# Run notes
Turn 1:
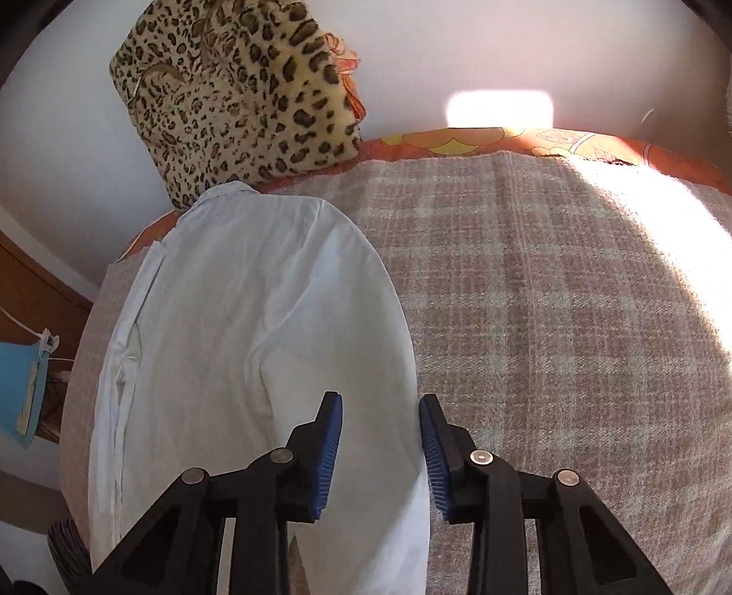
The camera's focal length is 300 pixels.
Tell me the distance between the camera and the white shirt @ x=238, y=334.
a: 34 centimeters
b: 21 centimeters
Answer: b
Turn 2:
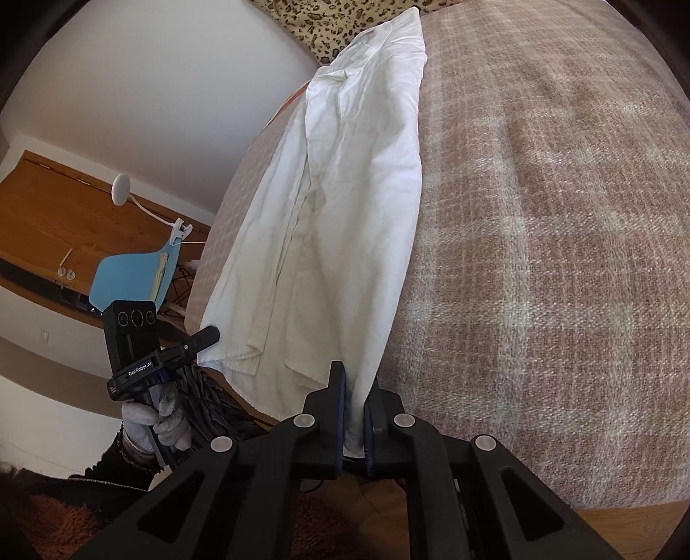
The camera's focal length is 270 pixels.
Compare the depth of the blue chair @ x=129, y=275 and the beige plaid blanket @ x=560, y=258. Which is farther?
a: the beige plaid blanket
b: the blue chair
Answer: b
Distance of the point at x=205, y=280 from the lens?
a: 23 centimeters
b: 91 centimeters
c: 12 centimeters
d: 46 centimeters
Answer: d
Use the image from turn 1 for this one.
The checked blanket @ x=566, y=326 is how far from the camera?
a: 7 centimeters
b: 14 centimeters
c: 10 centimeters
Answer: b
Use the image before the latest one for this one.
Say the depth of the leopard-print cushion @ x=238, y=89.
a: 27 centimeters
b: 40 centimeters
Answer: a
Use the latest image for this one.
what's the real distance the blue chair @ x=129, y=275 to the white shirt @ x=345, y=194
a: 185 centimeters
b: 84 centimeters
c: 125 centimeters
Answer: c
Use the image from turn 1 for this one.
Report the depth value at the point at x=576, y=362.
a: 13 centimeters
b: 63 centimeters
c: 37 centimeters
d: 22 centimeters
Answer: a
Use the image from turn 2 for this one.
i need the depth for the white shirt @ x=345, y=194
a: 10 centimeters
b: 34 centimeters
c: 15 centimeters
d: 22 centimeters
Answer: c
